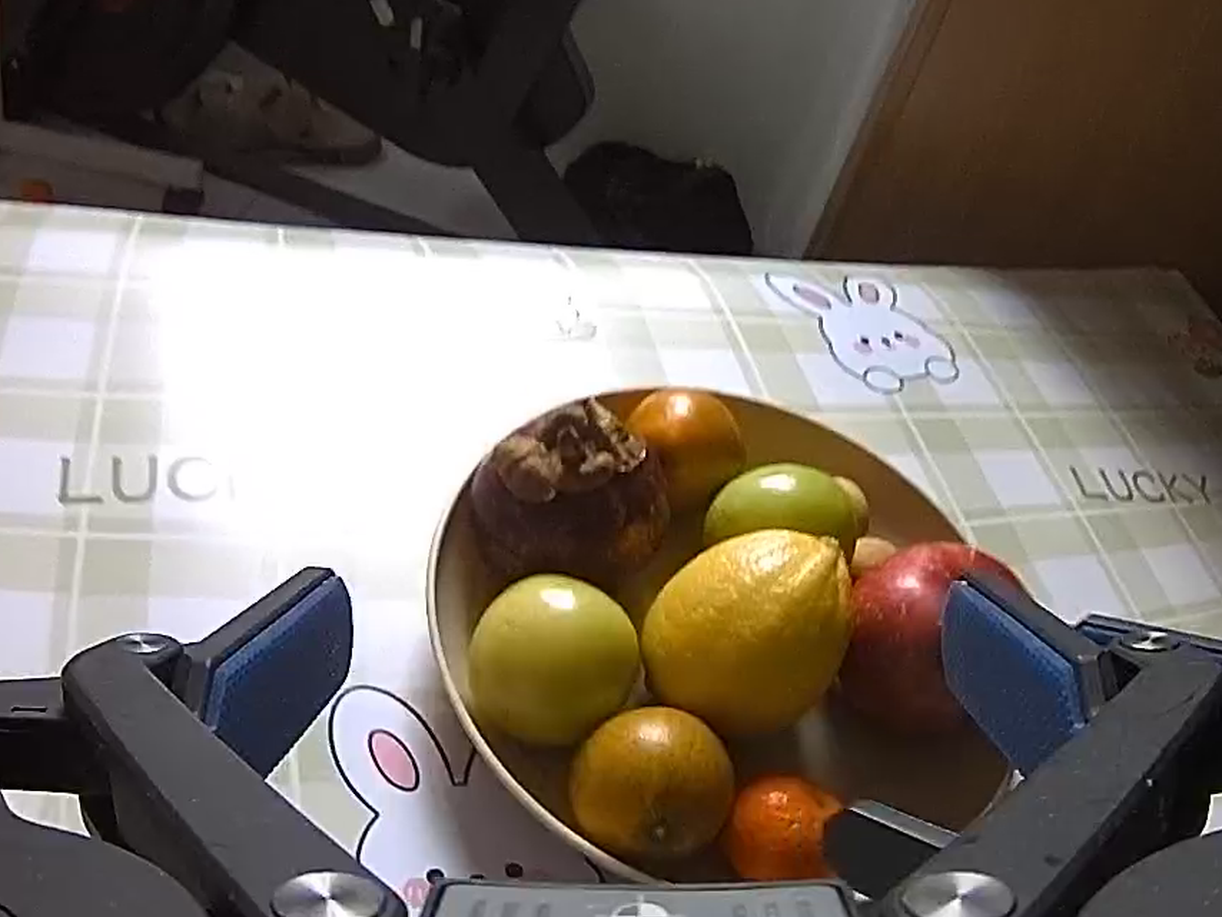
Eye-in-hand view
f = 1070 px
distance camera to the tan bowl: 30.7 centimeters
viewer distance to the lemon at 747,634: 27.7 centimeters
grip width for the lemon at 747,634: 5.7 centimeters
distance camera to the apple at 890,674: 29.3 centimeters
